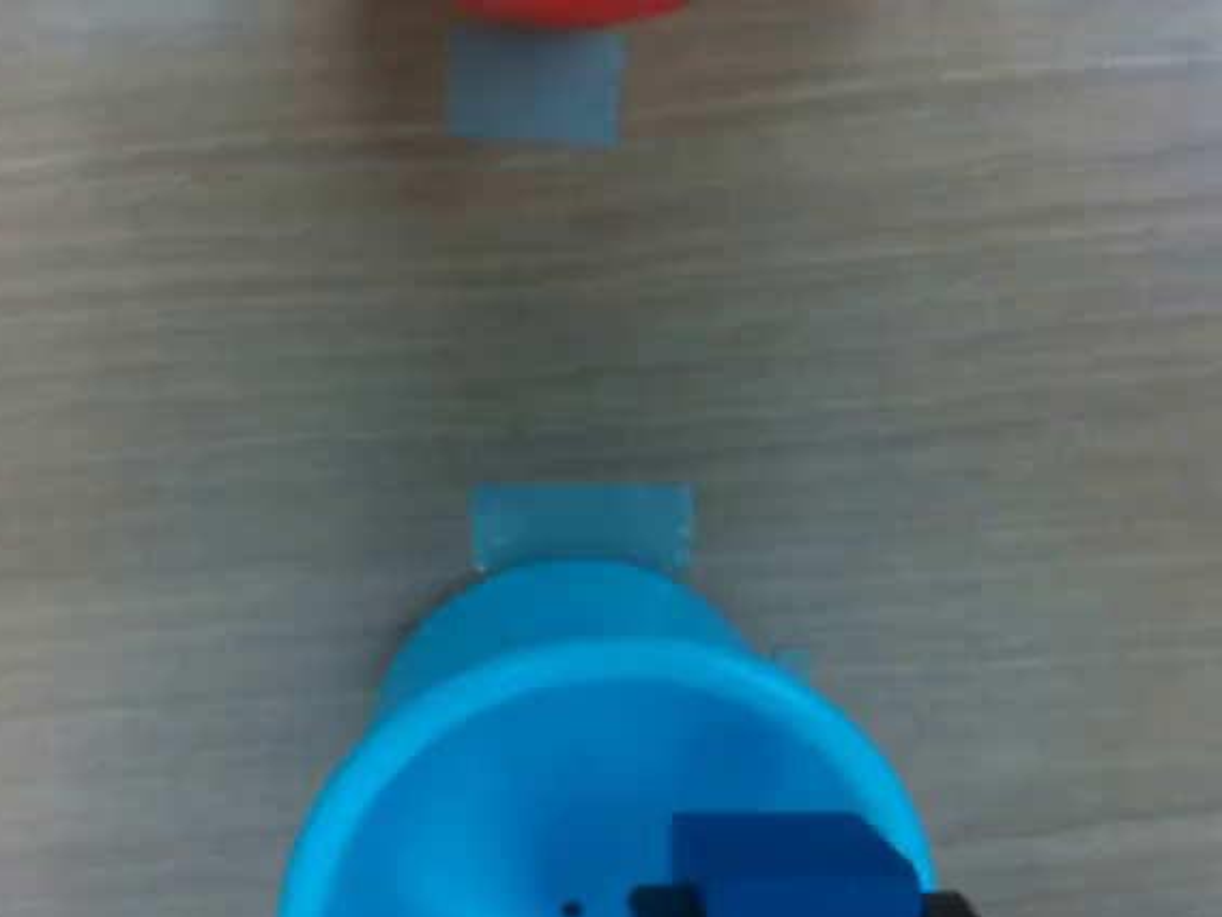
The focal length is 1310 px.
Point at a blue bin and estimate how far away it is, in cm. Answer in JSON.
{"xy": [574, 703], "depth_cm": 26.5}
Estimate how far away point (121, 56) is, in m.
0.235
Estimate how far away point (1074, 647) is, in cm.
27.2
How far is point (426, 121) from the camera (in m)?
0.240
